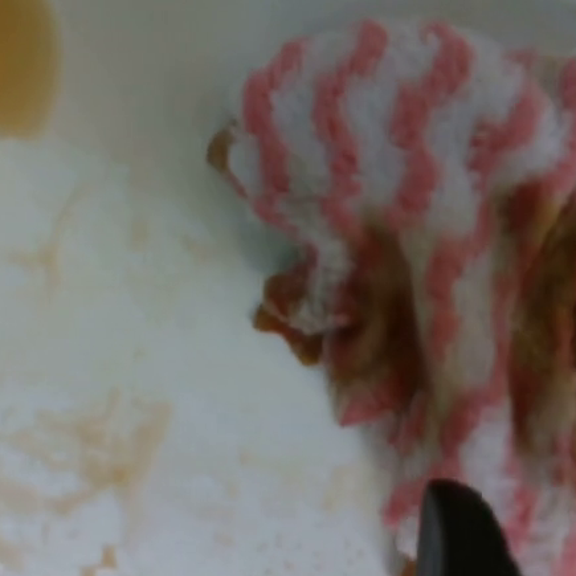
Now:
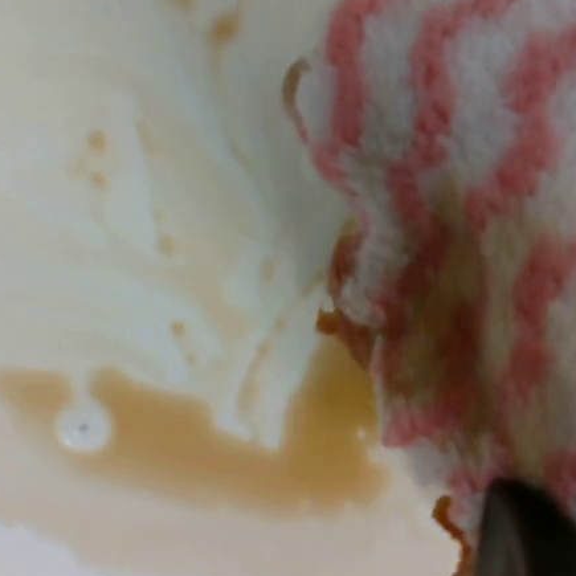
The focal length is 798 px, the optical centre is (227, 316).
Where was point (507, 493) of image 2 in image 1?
on the gripper
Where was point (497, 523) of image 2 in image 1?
on the gripper
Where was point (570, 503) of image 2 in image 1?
on the gripper
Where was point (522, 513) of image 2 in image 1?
on the gripper
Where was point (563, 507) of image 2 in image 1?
on the gripper
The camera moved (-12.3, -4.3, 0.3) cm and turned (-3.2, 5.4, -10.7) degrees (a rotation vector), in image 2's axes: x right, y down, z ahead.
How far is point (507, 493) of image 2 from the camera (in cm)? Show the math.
Same point in image 1: it moves with the camera, so can't triangulate
Depth by eye ≈ 10.7 cm
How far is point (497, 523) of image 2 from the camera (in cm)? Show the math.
Same point in image 1: it moves with the camera, so can't triangulate
Depth by eye ≈ 10.6 cm
